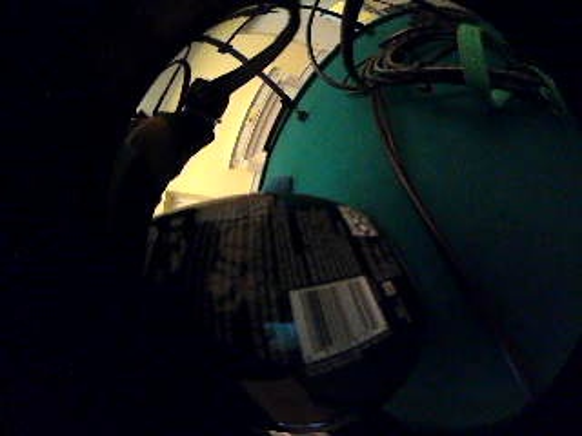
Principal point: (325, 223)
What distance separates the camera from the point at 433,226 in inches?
2.36

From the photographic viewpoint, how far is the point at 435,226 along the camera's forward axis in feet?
0.196

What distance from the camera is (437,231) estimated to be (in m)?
0.058
